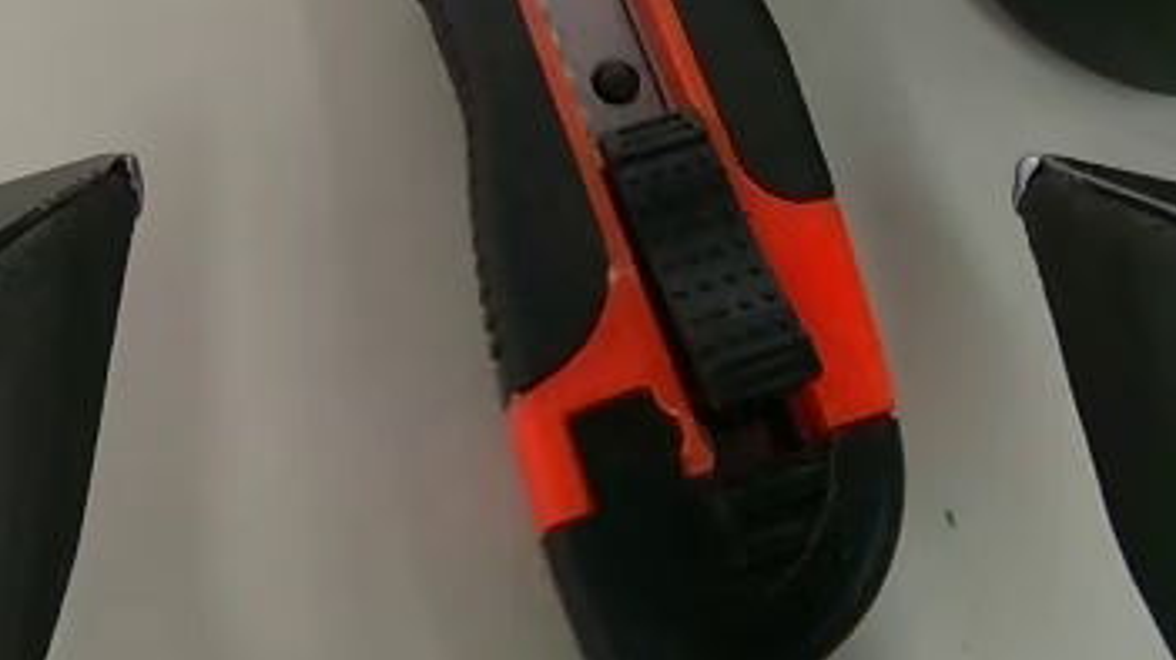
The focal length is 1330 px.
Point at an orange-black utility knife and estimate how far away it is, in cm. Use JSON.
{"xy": [691, 363], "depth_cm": 12.7}
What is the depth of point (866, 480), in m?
0.123
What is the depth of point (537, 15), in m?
0.145
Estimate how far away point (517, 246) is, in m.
0.135
